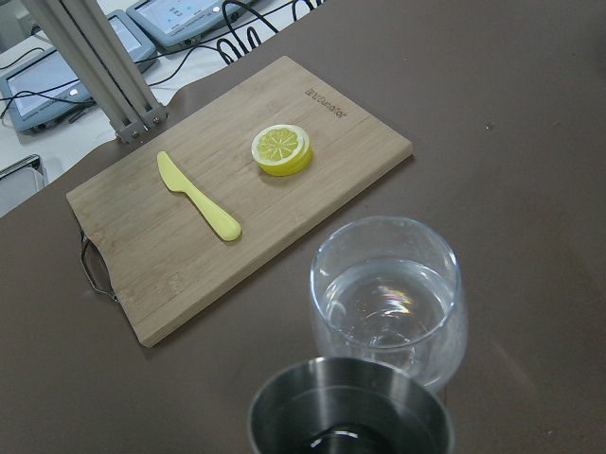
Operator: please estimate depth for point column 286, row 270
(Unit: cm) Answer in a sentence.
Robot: From the look of it, point column 286, row 270 is 42.2 cm from the camera.
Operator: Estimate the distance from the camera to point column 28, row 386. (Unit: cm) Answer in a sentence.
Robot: From the lens, point column 28, row 386 is about 41.3 cm away.
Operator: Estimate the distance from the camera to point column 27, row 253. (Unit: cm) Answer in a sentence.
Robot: From the viewpoint of this photo, point column 27, row 253 is 50.6 cm away.
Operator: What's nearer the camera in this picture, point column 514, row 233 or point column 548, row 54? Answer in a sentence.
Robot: Comparing point column 514, row 233 with point column 548, row 54, the nearer to the camera is point column 514, row 233.
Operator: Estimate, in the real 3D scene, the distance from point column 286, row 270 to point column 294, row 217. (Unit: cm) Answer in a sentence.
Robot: Between point column 286, row 270 and point column 294, row 217, the distance is 5.4 cm.
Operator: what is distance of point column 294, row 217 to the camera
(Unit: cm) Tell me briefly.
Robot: The scene depth at point column 294, row 217 is 43.6 cm.
